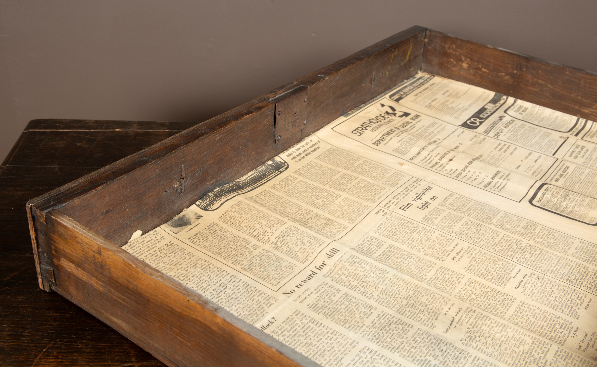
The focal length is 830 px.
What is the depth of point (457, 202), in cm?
119.5
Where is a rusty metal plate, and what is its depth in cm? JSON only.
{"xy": [291, 112], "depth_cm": 125.2}
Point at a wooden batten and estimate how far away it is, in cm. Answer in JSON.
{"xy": [224, 145], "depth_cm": 114.8}
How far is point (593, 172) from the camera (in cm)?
128.6
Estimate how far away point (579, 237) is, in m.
1.140
